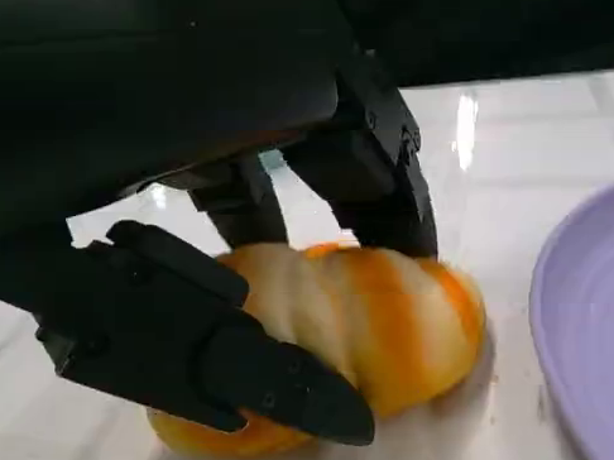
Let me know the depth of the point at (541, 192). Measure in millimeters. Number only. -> 237
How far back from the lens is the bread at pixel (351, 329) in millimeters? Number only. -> 129
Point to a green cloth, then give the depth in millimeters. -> Not in view.
